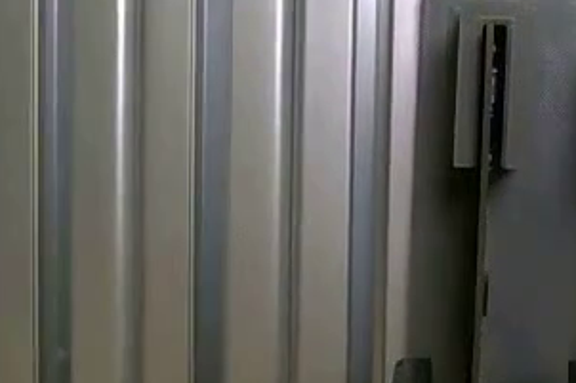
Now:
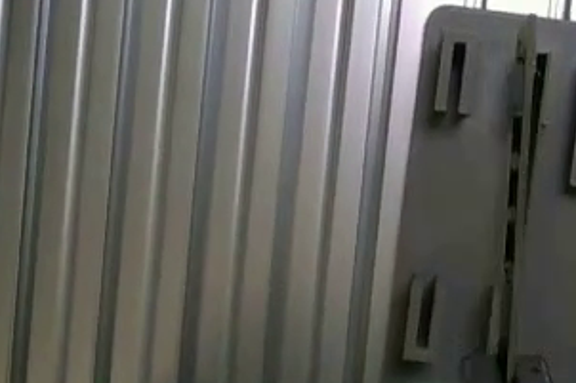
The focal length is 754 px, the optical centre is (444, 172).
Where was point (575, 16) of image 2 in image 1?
out of view
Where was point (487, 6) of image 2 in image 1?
out of view
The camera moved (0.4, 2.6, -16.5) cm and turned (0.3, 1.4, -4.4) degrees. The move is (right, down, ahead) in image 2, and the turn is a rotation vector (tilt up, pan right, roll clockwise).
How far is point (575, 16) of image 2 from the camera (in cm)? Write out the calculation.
Match in image 1: out of view, so can't triangulate
Depth by eye ≈ 35.3 cm
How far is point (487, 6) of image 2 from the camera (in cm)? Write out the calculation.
Match in image 1: out of view, so can't triangulate
Depth by eye ≈ 35.2 cm
